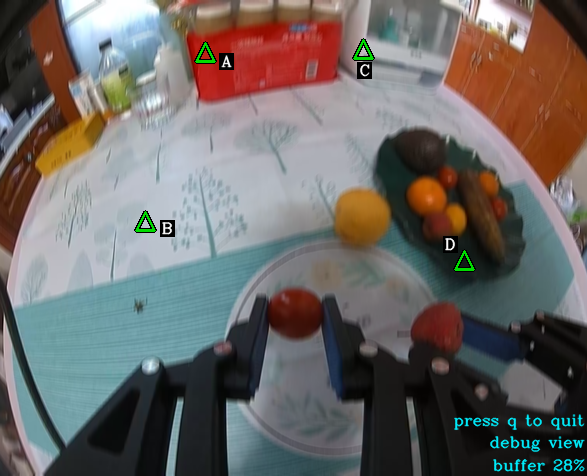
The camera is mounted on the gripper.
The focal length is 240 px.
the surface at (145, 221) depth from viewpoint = 24.5 cm
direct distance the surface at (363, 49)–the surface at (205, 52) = 30.3 cm
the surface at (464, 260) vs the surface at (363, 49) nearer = the surface at (464, 260)
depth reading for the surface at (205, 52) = 27.6 cm
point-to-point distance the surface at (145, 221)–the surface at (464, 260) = 36.4 cm
